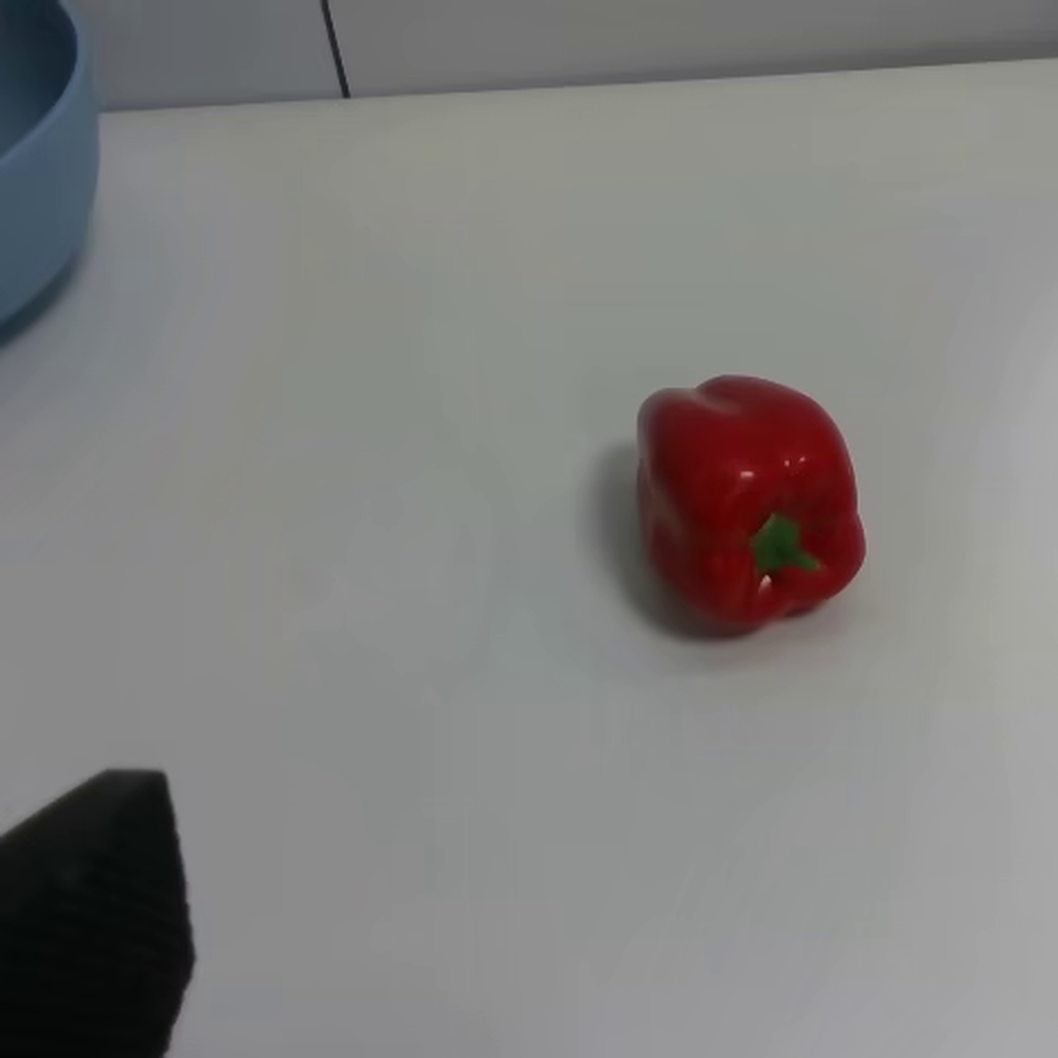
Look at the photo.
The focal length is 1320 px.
<question>Determine the physical width of the pepper @ (750, 501). Use centimetres.</question>
<answer>7.3 centimeters</answer>
<question>If I'm looking through this camera, how far away is the pepper @ (750, 501) (centimetres)?</question>
<answer>42.0 centimeters</answer>
